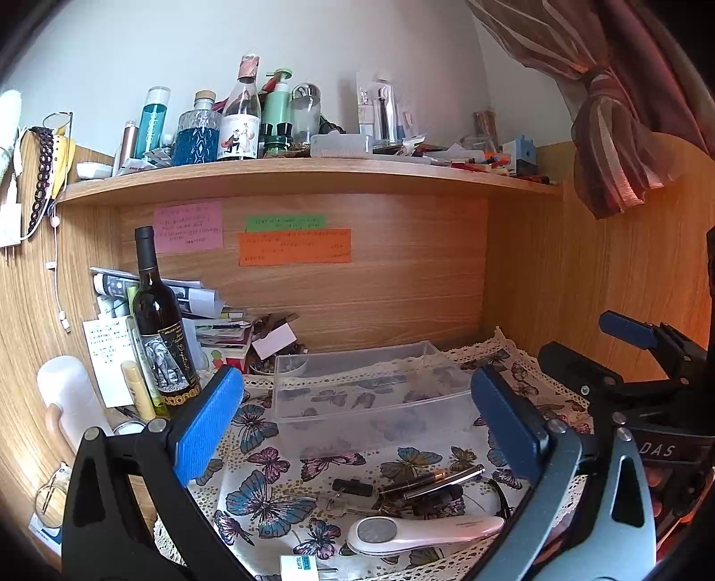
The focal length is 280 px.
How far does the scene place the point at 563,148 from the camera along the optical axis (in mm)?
317

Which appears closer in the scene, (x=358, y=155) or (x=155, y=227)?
(x=358, y=155)

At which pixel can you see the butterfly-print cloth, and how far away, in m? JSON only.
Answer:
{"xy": [264, 496], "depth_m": 0.219}

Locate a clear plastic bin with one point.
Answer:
(371,393)

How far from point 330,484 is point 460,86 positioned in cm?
79.4

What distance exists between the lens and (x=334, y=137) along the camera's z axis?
240 mm

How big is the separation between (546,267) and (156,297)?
606 millimetres

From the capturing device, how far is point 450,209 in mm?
537

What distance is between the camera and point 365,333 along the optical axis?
55.5 centimetres

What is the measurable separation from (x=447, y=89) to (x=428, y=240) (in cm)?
37.6

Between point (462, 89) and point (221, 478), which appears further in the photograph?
point (462, 89)

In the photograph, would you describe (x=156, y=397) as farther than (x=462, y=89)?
No

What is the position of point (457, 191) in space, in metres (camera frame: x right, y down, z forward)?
(0.173, -0.169, 0.434)

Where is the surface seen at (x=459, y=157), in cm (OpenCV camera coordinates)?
(13.9, -17.9, 32.8)

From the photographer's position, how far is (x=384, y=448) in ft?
1.007

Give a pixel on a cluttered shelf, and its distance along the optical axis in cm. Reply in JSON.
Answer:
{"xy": [309, 172], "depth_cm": 26.5}

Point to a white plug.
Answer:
(297, 568)

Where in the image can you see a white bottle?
(72, 397)

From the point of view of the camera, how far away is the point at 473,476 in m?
0.236

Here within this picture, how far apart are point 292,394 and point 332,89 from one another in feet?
1.885

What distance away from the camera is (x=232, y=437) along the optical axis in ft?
0.988

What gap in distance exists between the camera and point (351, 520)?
198 mm

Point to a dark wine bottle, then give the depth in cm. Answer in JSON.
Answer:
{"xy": [159, 326], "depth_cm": 27.4}
